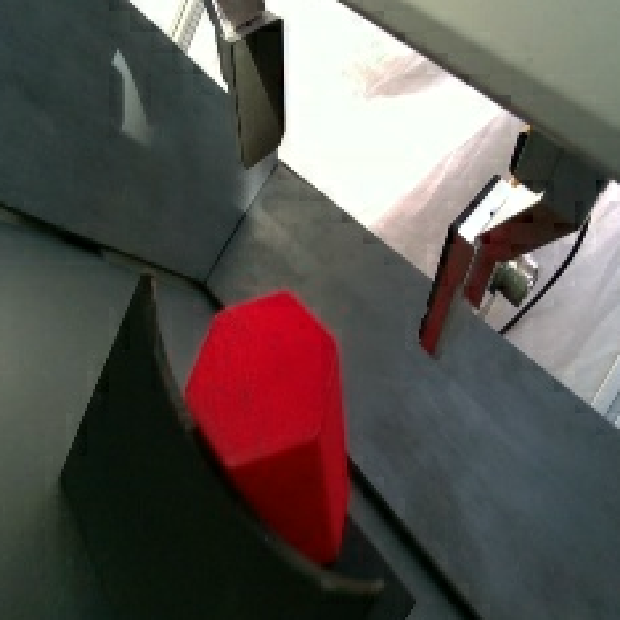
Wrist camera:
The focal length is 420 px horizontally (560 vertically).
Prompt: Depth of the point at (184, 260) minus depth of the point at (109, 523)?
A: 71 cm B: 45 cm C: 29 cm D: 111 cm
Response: C

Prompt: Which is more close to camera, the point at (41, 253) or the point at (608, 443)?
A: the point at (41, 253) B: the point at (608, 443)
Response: A

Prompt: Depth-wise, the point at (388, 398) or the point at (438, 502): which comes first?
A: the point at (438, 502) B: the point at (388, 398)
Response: A

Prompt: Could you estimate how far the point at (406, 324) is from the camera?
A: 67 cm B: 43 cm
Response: B

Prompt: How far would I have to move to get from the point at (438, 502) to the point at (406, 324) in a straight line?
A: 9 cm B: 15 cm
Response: B

